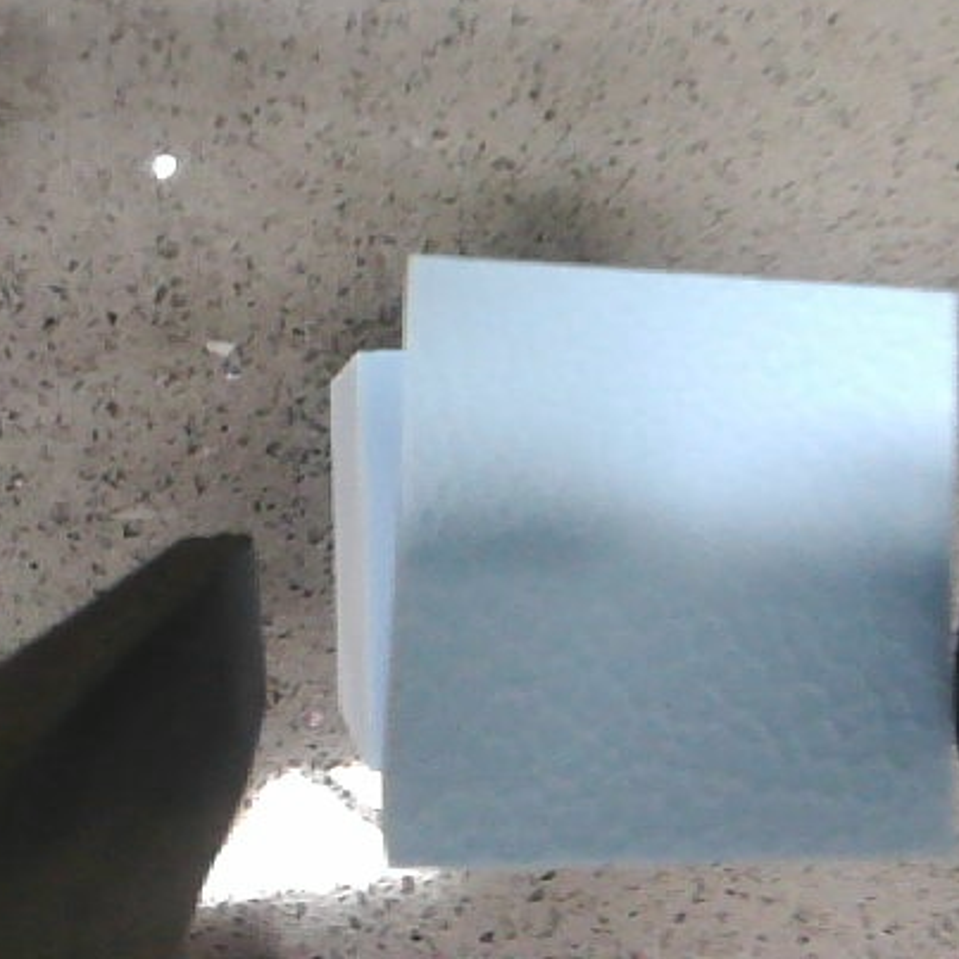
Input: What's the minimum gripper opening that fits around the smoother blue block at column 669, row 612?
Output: 59 mm
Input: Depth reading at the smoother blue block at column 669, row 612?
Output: 119 mm
